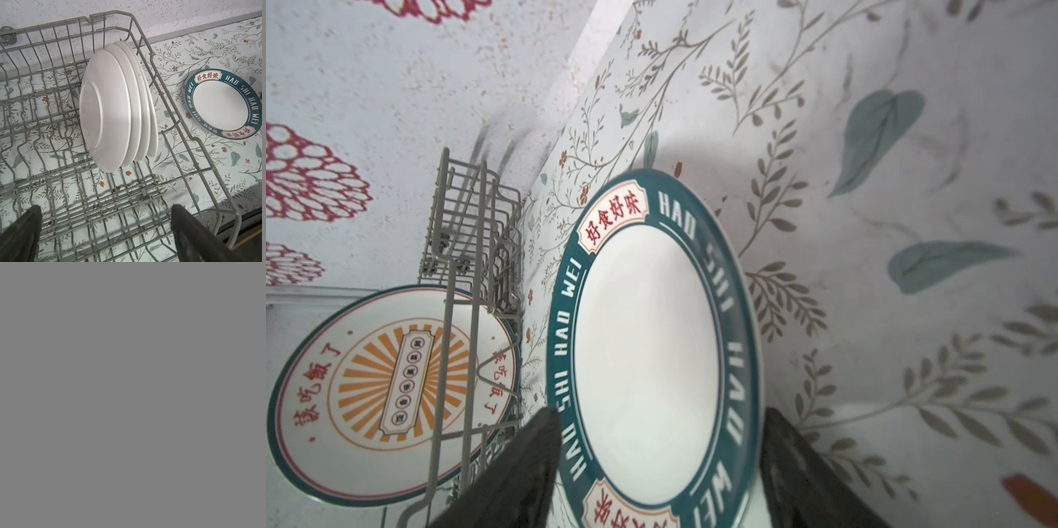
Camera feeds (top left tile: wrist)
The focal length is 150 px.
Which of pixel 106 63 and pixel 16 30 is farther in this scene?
pixel 16 30

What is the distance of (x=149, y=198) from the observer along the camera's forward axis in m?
0.279

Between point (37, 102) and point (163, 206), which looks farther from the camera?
point (37, 102)

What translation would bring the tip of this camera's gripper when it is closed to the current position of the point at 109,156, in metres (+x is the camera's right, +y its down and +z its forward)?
(-0.017, -0.015, 0.115)

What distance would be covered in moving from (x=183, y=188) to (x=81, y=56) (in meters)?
0.389

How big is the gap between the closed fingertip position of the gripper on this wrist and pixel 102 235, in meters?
0.207

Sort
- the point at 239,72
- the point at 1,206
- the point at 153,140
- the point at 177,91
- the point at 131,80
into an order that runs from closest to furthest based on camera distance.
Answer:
the point at 131,80, the point at 153,140, the point at 1,206, the point at 177,91, the point at 239,72

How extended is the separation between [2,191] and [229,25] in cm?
75.2

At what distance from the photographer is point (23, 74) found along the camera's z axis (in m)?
0.331

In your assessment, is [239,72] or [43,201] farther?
[239,72]

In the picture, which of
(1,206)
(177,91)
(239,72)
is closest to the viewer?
(1,206)

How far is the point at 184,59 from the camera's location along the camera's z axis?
443 millimetres

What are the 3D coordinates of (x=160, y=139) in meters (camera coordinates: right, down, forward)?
(0.062, 0.019, 0.343)

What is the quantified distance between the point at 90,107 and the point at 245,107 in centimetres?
38.9

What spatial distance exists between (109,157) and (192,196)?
0.671 feet

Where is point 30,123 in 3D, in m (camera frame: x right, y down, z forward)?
(-0.225, -0.014, 0.298)

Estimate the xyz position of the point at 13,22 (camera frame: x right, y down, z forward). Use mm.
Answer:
(-256, -223, 282)

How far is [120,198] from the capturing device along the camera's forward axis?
0.931ft

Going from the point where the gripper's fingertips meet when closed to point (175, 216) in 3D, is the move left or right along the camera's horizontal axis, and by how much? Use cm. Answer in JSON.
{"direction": "right", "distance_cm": 4.2}

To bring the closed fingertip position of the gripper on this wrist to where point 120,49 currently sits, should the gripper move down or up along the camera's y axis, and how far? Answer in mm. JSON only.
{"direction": "up", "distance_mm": 145}

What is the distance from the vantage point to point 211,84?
41.6cm

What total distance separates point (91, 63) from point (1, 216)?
29.8 centimetres

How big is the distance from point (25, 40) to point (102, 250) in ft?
1.447

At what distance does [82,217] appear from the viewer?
10.08 inches

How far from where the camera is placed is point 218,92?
411 mm

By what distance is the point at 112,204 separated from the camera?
269 mm

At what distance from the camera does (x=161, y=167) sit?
32.1 centimetres
